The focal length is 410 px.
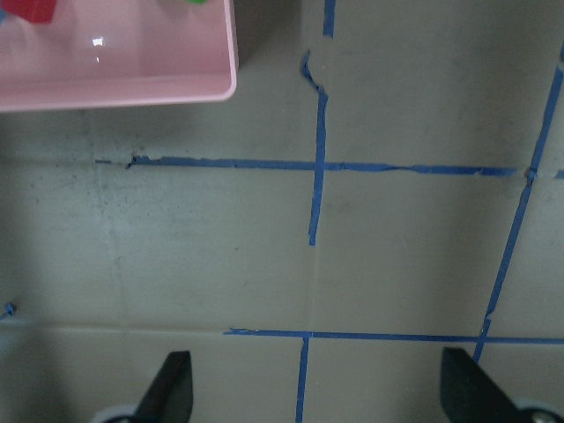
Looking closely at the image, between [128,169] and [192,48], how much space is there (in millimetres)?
153

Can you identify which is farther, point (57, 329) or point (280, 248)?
point (57, 329)

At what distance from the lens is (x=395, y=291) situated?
1.720ft

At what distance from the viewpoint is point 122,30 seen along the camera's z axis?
400 millimetres

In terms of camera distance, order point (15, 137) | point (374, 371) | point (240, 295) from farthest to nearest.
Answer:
point (374, 371)
point (240, 295)
point (15, 137)

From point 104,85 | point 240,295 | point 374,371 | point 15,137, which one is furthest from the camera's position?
point 374,371

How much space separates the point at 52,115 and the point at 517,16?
1.584 ft

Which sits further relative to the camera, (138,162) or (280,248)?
(280,248)

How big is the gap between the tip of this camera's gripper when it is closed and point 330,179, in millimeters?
320

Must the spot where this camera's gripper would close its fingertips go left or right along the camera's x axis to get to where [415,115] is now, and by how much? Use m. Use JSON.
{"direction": "right", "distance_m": 0.127}

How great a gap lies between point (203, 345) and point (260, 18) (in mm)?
416

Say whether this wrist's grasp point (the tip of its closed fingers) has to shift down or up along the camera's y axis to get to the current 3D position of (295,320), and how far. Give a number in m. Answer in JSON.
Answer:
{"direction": "down", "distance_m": 0.087}

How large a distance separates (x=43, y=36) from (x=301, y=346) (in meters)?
0.472

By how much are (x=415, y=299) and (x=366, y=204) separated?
0.152 meters

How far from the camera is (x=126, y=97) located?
341 millimetres

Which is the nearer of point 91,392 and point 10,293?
point 10,293

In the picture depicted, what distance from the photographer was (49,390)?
603 millimetres

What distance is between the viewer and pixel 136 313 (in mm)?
543

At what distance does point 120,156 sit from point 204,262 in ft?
0.520

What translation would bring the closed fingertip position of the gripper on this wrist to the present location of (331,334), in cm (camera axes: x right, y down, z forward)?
(5.3, 10.8, 39.4)

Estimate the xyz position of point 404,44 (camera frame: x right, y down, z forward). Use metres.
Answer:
(0.119, -0.165, 0.404)

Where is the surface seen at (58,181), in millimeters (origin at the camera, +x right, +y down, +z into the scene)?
(-258, -34, 468)

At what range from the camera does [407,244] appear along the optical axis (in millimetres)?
496

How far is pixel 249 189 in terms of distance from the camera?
469 mm

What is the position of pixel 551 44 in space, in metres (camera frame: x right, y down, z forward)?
(0.265, -0.165, 0.403)

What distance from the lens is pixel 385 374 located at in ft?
1.909

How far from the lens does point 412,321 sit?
54.3 centimetres
